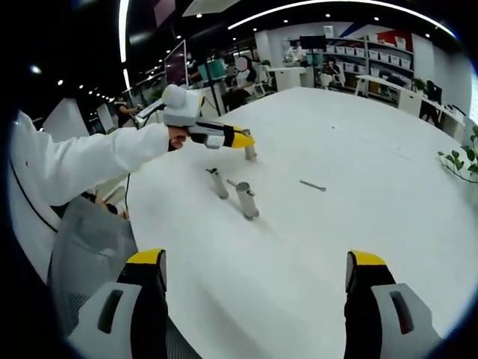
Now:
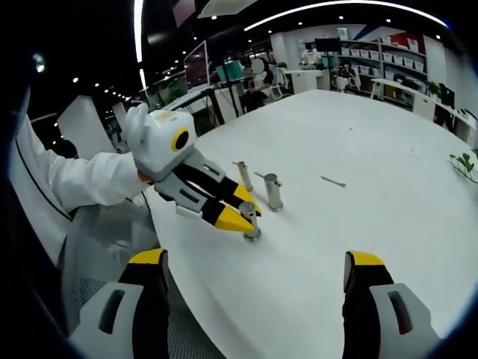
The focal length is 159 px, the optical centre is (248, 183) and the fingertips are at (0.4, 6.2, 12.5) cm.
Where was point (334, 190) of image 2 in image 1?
[314, 194]
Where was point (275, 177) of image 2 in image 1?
[248, 186]
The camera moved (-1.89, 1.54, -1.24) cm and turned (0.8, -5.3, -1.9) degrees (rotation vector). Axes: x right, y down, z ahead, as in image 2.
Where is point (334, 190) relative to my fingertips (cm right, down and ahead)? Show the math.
Match in image 1: (314, 194)
Lens distortion: too large to triangulate
Estimated depth ≈ 25.7 cm
Right of the camera ≈ 15.5 cm
Down from the camera ≈ 1.2 cm
From the fingertips = (right, down, depth) − fingertips = (15.5, 1.2, 25.7) − (0.4, 6.2, 12.5) = (15.1, -5.0, 13.2) cm
Would the fingertips close on that exact spot? no
